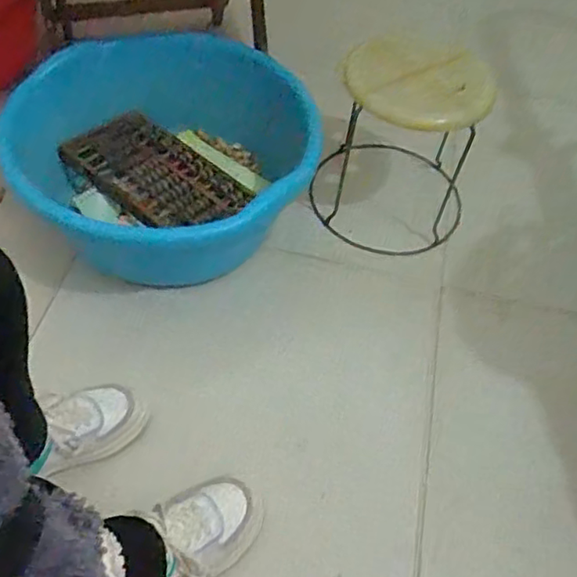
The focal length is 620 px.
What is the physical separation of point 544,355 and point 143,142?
0.78 m

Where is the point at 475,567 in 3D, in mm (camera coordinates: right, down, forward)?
(241, 360, 805)

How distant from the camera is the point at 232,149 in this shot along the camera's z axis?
1.13m

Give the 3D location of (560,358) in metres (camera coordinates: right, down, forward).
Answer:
(0.460, 0.119, 1.058)

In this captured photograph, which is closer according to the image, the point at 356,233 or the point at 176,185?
the point at 176,185

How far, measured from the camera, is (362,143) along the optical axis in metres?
1.18

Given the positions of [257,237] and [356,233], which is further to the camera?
[356,233]

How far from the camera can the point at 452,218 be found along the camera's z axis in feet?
3.60

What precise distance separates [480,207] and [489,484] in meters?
0.51

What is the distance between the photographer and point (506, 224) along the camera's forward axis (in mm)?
1153

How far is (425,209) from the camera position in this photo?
3.840 feet

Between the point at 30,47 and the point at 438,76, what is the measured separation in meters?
0.76

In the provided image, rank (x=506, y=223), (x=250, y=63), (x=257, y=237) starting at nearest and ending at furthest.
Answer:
(x=257, y=237) < (x=250, y=63) < (x=506, y=223)

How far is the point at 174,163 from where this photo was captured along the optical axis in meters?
1.05

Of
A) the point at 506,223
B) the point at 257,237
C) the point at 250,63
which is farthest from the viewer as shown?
the point at 506,223

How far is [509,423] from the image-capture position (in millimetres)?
958

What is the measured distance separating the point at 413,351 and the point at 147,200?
19.59 inches

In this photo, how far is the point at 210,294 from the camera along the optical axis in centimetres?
102.6

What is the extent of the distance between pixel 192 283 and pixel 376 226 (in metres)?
0.39

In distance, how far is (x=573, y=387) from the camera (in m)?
1.03

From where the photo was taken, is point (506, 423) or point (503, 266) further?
point (503, 266)

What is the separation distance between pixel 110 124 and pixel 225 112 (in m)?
0.21

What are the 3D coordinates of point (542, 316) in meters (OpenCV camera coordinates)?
(0.448, 0.050, 1.102)
